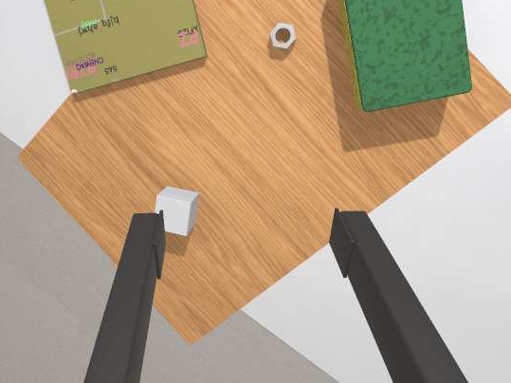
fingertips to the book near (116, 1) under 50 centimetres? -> yep
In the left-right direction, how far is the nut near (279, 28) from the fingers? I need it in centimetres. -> Estimate: 4.6 centimetres to the right.
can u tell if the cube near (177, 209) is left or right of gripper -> That's left.
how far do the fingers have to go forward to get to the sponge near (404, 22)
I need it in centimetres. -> Approx. 19.4 centimetres.
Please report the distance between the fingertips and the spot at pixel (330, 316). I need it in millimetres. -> The gap is 303 millimetres.
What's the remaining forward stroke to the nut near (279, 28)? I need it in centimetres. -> Around 23.8 centimetres forward.
